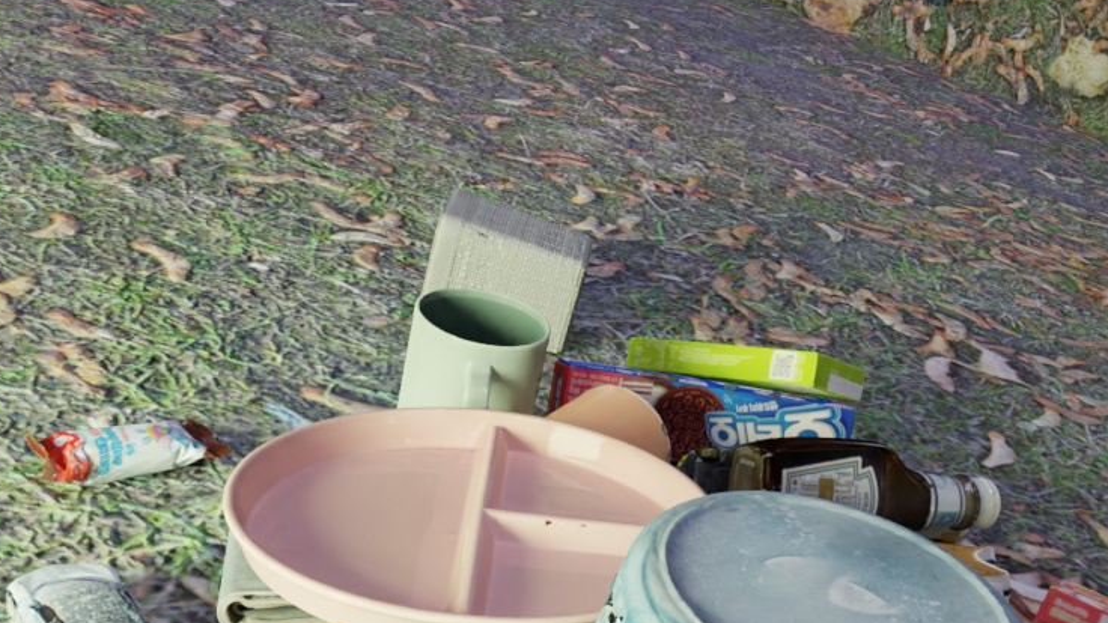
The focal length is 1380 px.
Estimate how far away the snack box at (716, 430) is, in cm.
94.7
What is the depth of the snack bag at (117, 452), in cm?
76.8
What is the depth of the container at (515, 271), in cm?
106.6
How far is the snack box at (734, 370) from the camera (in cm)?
101.1
